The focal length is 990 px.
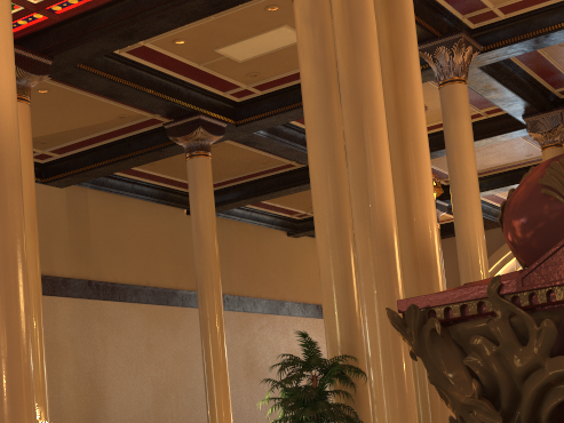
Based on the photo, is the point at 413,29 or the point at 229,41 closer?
the point at 413,29

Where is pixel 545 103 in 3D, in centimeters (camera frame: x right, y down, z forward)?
(416, -170, 1584)

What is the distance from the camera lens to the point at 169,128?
14.5 metres

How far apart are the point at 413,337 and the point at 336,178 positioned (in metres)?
7.93

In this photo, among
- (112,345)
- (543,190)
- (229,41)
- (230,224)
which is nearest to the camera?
(543,190)

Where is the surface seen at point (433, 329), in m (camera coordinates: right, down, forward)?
(0.18, 0.14, 1.15)

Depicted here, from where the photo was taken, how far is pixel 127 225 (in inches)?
733

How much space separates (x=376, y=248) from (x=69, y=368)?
1007 cm

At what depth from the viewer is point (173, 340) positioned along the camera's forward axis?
62.5 ft

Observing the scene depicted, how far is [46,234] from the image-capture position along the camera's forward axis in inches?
663

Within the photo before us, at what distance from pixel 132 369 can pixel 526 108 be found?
26.8 ft

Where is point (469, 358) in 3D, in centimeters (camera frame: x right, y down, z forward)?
(22, 17, 114)

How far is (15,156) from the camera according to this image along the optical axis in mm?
4602

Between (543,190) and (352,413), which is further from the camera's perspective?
(352,413)

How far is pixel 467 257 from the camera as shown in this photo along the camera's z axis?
38.9 ft

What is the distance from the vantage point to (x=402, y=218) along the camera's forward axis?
28.2 ft

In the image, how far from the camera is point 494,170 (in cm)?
2043

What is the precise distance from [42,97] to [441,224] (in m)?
13.5

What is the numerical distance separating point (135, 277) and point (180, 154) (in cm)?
271

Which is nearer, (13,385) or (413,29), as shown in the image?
(13,385)

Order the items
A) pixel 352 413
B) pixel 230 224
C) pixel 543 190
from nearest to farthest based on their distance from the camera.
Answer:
pixel 543 190 < pixel 352 413 < pixel 230 224

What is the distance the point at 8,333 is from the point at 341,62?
4522mm

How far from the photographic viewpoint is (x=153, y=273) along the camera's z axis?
1897 centimetres
